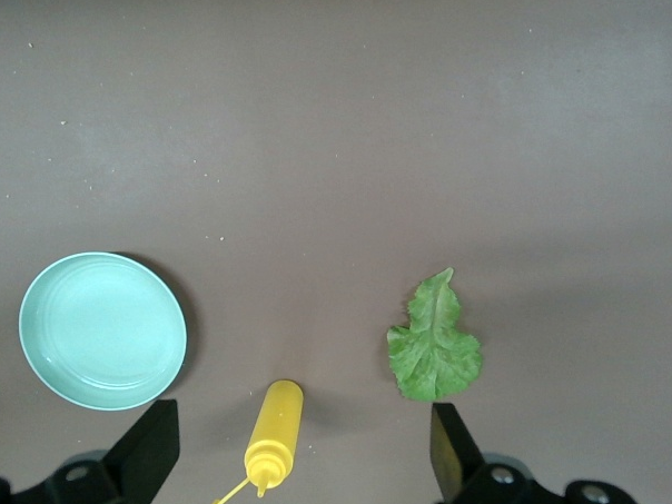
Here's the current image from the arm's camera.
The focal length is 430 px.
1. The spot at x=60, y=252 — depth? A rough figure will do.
21 in
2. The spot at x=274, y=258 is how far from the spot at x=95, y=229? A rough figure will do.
9 in
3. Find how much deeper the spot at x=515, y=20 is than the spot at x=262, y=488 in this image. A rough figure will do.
3 in
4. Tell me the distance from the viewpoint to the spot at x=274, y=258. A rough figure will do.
21 in
